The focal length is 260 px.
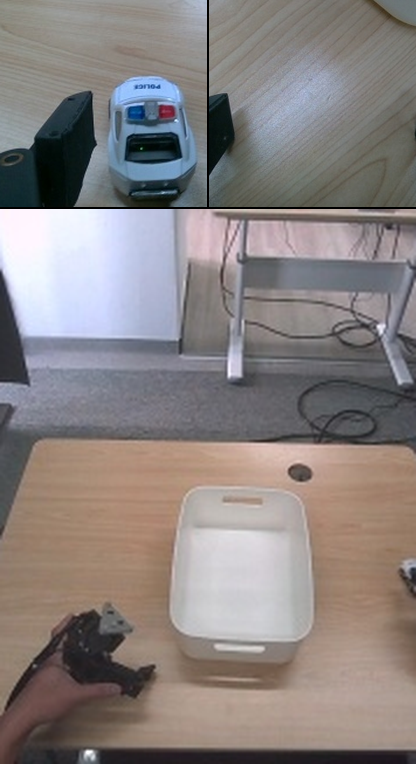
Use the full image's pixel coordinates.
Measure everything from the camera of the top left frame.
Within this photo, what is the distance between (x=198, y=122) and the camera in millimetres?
142

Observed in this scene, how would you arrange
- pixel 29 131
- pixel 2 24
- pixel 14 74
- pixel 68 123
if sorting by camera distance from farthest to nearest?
pixel 2 24
pixel 14 74
pixel 29 131
pixel 68 123

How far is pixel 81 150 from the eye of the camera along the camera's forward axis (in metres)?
0.087

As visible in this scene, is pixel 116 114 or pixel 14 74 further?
pixel 14 74

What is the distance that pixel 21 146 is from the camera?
149mm

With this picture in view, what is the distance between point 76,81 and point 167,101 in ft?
0.234

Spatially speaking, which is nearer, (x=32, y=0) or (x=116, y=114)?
(x=116, y=114)

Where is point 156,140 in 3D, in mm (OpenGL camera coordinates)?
(23, -16, -107)

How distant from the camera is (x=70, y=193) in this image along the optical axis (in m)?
0.077

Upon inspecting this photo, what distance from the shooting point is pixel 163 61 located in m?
0.168

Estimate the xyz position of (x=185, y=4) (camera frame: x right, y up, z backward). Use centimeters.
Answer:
(6.6, 8.0, -19.5)

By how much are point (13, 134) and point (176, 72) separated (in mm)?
106

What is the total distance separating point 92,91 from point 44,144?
0.302 ft

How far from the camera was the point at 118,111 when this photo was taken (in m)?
0.116

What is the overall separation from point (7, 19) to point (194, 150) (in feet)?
0.568

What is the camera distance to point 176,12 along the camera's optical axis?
19.1 cm

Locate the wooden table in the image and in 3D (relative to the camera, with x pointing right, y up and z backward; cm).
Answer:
[67,30], at (-2.6, 5.4, -19.3)

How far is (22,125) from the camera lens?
0.155 m

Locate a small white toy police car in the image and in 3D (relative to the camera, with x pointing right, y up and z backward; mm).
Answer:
(151, 133), at (21, -13, -107)
